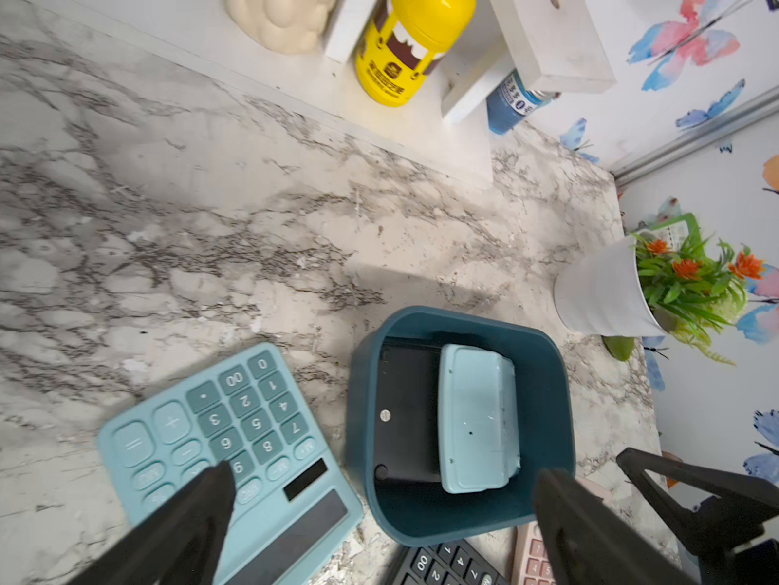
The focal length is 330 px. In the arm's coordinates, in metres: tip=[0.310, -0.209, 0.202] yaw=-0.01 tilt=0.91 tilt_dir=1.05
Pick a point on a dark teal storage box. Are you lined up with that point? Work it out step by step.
Dark teal storage box: pixel (422, 515)
Going straight down, the gripper lands at: (258, 436)
Gap right in the picture: about 0.130 m
Gap up in the picture: about -0.061 m
Picture right, in the arm's axes = (cos(yaw), sin(yaw)) = (cos(-0.01), sin(-0.01)) = (1.000, -0.010)
Picture up, in the arm's axes = (-sin(yaw), cos(yaw)) = (0.010, 1.000)
Move = gap right * picture right + gap up * picture up = 0.130 * (1.000, -0.010) + (-0.061) * (0.010, 1.000) = (0.129, -0.062) m
Target = tip + move = (0.310, -0.209) + (0.129, -0.062) = (0.439, -0.271) m
Length of the move = sqrt(0.129^2 + (-0.062)^2) = 0.143 m
Lined up (within 0.02 m)? 0.143 >= 0.02, so no
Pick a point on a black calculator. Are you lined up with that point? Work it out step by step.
Black calculator: pixel (448, 563)
Going straight down, the gripper lands at: (258, 436)
Gap right in the picture: about 0.175 m
Gap up in the picture: about -0.109 m
Picture right, in the arm's axes = (cos(yaw), sin(yaw)) = (cos(-0.01), sin(-0.01)) = (1.000, -0.010)
Picture up, in the arm's axes = (-sin(yaw), cos(yaw)) = (0.010, 1.000)
Move = gap right * picture right + gap up * picture up = 0.175 * (1.000, -0.010) + (-0.109) * (0.010, 1.000) = (0.174, -0.111) m
Target = tip + move = (0.310, -0.209) + (0.174, -0.111) = (0.484, -0.320) m
Length of the move = sqrt(0.174^2 + (-0.111)^2) = 0.206 m
Lined up (within 0.02 m)? 0.206 >= 0.02, so no
